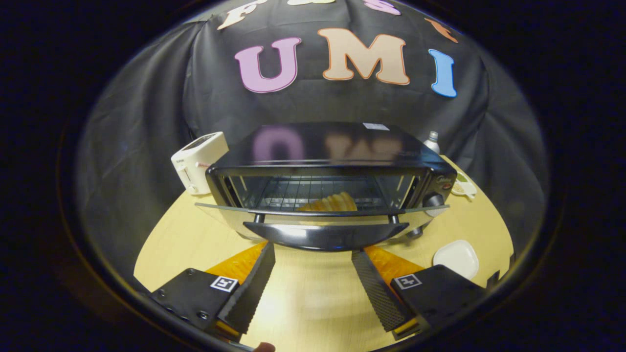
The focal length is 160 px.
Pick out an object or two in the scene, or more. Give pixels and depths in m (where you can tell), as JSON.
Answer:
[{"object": "white plate", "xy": [456, 258]}, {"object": "white pop-up toaster", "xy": [197, 161]}, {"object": "pale wooden table", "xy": [313, 293], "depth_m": 0.201}, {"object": "small dish", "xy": [464, 187]}, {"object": "wire rack", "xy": [318, 193]}, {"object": "dark door handle", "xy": [325, 234]}]

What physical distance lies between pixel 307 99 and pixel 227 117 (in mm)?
382

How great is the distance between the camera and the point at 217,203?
20.6 cm

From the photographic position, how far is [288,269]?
243 millimetres

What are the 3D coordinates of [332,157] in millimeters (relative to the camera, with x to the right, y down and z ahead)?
(19, -34, 183)

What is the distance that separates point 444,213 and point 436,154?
252mm

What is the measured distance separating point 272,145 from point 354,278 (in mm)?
283

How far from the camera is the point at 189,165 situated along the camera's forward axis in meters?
0.344

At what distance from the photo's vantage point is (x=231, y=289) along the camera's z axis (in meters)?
0.056

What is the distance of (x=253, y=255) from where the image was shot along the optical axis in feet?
0.351

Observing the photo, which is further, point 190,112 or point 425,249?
point 190,112

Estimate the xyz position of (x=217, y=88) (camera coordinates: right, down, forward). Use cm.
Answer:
(-45.6, -49.7, 50.3)

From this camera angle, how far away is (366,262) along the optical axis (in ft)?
0.326

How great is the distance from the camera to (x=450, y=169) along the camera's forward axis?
0.156 meters

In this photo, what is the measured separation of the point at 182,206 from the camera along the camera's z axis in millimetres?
388

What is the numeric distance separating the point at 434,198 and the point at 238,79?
0.792 meters

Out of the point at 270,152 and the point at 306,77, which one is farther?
the point at 306,77

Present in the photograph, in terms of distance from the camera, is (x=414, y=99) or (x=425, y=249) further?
(x=414, y=99)
